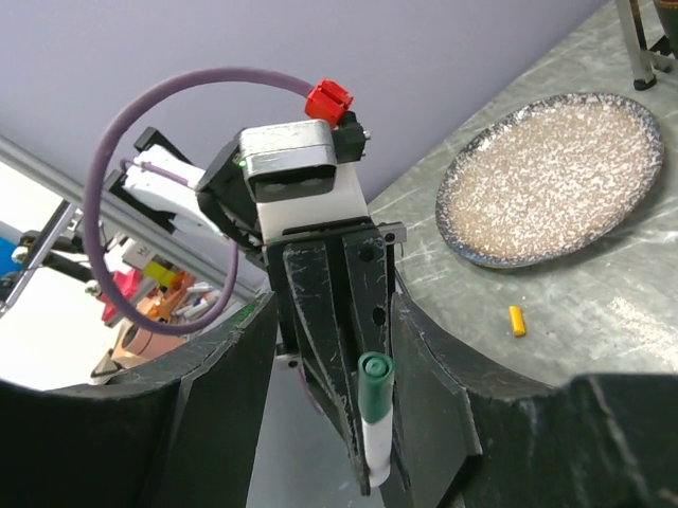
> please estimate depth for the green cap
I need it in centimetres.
~13.8 cm
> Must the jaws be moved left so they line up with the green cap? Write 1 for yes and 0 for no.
0
